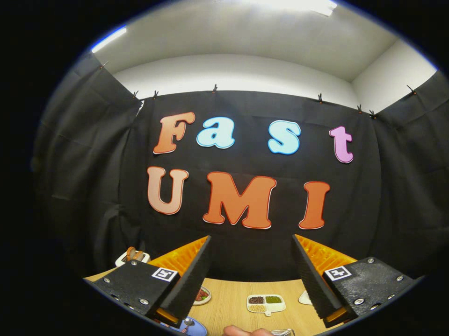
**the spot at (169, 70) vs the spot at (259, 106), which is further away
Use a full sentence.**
Depth comparison of the spot at (169, 70) and the spot at (259, 106): the farther is the spot at (169, 70).

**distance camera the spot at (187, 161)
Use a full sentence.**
In camera coordinates, the spot at (187, 161) has a depth of 841 mm.

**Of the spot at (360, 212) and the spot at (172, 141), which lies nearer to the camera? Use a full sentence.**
When the spot at (360, 212) and the spot at (172, 141) are compared by distance to the camera, the closer is the spot at (360, 212).

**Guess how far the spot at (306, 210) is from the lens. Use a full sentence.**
From the viewpoint of this photo, the spot at (306, 210) is 652 mm away.

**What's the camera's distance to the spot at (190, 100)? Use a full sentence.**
The estimated depth of the spot at (190, 100) from the camera is 980 mm.

